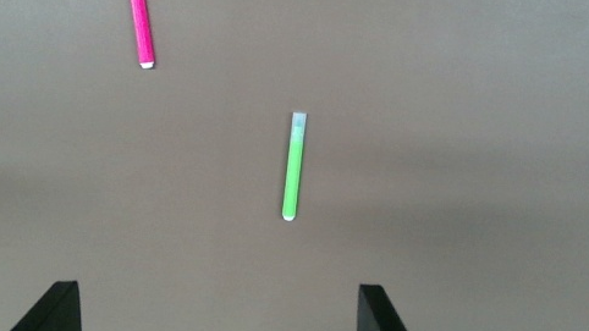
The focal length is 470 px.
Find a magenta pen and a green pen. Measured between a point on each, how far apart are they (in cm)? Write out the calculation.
Magenta pen: pixel (138, 9), depth ≈ 53.5 cm
Green pen: pixel (292, 165), depth ≈ 56.8 cm
Gap in the image plane ≈ 25.2 cm
Depth gap = 56.8 − 53.5 = 3.3 cm
Total distance = √(gap in the image plane² + depth gap²) = √(25.2² + 3.3²) = 25.4 cm
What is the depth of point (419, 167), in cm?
57.4
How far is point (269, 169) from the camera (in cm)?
57.4
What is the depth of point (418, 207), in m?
0.58
